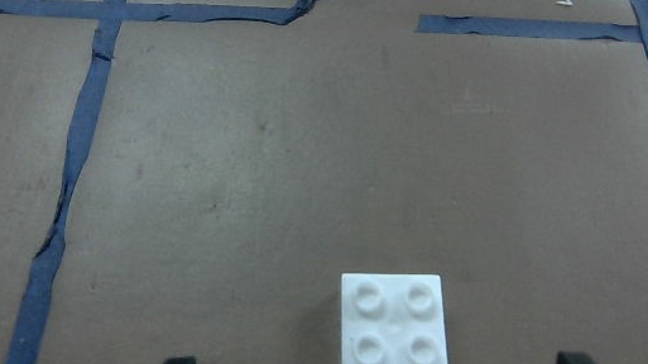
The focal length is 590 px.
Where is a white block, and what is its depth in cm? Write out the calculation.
Location: (393, 319)
Edge pixels: (341, 329), (443, 331)
Span in the image = sqrt((443 - 341)^2 + (331 - 329)^2) = 102 px
Actual span: about 3.1 cm
Distance = focal length * actual span / span in the image = 590 * 3.1 / 102 = 17.9 cm
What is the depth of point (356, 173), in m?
0.23
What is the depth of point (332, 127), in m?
0.24
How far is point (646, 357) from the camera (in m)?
0.20
